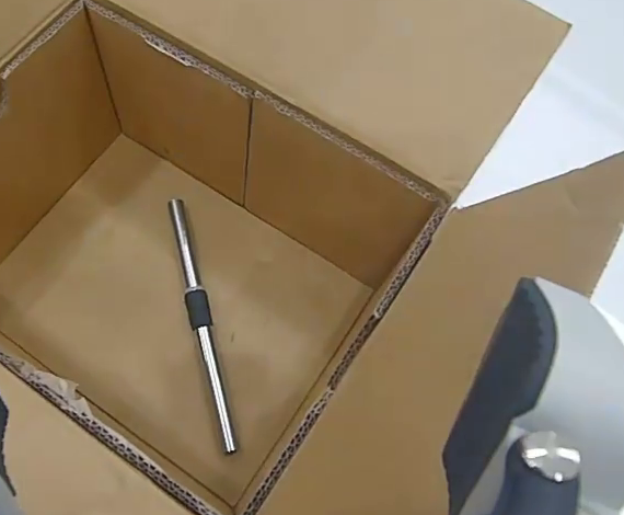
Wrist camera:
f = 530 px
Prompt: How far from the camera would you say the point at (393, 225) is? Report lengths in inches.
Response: roughly 15.2 inches

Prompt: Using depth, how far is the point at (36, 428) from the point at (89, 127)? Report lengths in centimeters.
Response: roughly 28.6 centimeters

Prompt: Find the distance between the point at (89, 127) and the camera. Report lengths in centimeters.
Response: roughly 45.1 centimeters

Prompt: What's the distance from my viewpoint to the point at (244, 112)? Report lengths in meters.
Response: roughly 0.378 meters

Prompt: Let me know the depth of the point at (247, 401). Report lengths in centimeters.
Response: roughly 42.3 centimeters

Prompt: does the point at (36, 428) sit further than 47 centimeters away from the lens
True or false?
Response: false

